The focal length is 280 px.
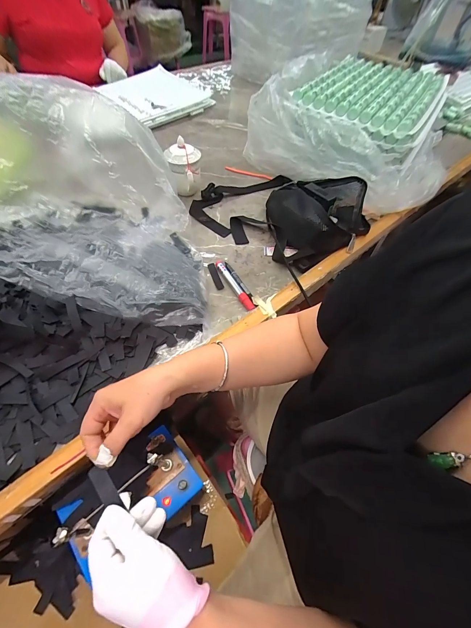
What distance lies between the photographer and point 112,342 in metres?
0.453

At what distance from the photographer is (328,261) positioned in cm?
58.1

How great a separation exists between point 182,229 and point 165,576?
542 millimetres

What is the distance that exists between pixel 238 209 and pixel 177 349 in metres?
0.414

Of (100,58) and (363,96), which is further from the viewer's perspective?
(100,58)

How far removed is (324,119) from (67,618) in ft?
3.385

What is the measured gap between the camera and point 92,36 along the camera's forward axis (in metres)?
0.993

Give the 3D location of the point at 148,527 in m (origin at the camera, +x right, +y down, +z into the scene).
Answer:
(-0.089, 0.219, 0.286)

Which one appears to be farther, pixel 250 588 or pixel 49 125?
pixel 49 125

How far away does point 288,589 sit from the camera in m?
0.350

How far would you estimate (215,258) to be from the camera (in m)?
0.601

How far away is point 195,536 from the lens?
480mm

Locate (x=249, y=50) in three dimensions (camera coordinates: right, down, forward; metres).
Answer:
(0.057, -1.048, 1.113)

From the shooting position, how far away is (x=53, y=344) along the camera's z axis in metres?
0.438

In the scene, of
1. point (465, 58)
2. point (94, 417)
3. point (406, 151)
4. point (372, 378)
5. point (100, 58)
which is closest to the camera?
point (372, 378)

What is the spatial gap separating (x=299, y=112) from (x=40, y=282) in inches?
26.07

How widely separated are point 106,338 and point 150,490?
0.236 m

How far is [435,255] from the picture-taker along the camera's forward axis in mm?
213

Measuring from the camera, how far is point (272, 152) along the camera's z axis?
2.354 ft

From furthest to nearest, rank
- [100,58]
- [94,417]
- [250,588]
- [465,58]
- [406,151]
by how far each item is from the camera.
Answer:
1. [100,58]
2. [465,58]
3. [406,151]
4. [250,588]
5. [94,417]

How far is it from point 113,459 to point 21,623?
0.375 metres

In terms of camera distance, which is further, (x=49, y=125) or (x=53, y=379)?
(x=49, y=125)

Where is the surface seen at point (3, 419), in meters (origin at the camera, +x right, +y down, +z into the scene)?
(-0.318, 0.145, 0.384)
